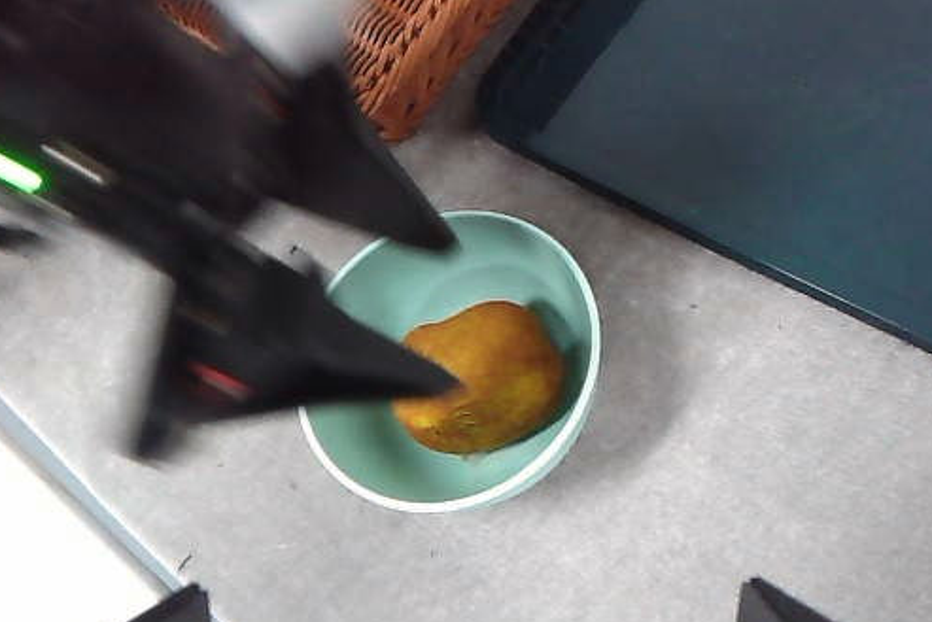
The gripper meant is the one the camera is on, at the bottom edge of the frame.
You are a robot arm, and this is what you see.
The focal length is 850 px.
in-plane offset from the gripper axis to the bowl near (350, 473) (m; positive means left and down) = 0.048, 0.070
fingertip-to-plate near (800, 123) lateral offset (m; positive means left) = -0.136
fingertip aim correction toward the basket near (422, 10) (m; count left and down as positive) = 0.022, -0.097
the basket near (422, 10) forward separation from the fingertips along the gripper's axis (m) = 0.296
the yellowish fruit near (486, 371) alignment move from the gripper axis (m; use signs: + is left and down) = -0.004, 0.032
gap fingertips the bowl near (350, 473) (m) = 0.206
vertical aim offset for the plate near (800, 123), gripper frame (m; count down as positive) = -0.052
